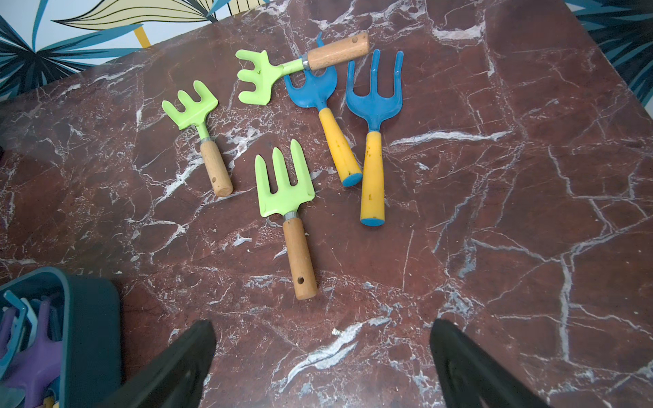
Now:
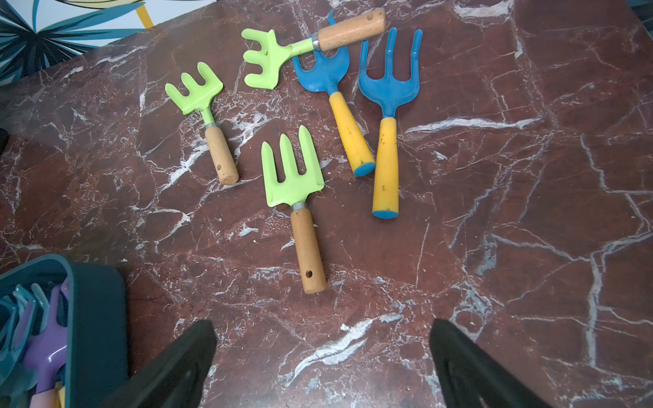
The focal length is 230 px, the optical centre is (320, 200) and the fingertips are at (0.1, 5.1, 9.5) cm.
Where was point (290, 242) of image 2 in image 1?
[282, 250]
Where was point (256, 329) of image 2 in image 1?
[250, 337]
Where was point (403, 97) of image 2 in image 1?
[388, 112]
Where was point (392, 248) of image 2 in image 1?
[379, 253]
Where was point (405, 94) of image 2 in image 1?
[389, 109]
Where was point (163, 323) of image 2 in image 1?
[157, 334]
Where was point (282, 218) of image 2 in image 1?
[275, 228]
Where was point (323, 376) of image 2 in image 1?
[315, 381]
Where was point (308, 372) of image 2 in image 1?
[301, 377]
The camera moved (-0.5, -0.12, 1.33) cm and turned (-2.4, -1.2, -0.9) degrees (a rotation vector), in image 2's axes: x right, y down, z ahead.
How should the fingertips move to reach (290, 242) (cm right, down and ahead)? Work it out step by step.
Same point in image 1: (282, 250)
Lens distortion: small
Corrected for the turn = (282, 250) rotated by (2.4, 1.2, 0.9) degrees = (287, 239)
Parallax in x = 287 - 290 = -3 px, too small to triangulate
Depth by eye ≈ 26.3 cm
Right of the camera ≈ -3.5 cm
Down from the camera ≈ 4.4 cm
From the fingertips = (right, down, depth) - fingertips = (-3.5, 4.4, 26.3) - (0.1, 5.1, 9.5) = (-3.6, -0.7, 16.8) cm
Between the fingers? no
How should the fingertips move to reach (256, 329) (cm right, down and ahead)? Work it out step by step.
Same point in image 1: (250, 337)
Lens distortion: small
Corrected for the turn = (250, 337) rotated by (2.4, 1.2, 0.9) degrees = (255, 322)
Parallax in y = 322 - 329 = -7 px, too small to triangulate
Depth by eye ≈ 24.5 cm
Right of the camera ≈ -6.8 cm
Down from the camera ≈ 12.9 cm
From the fingertips = (right, down, depth) - fingertips = (-6.8, 12.9, 24.5) - (0.1, 5.1, 9.5) = (-6.9, 7.8, 15.0) cm
Between the fingers? no
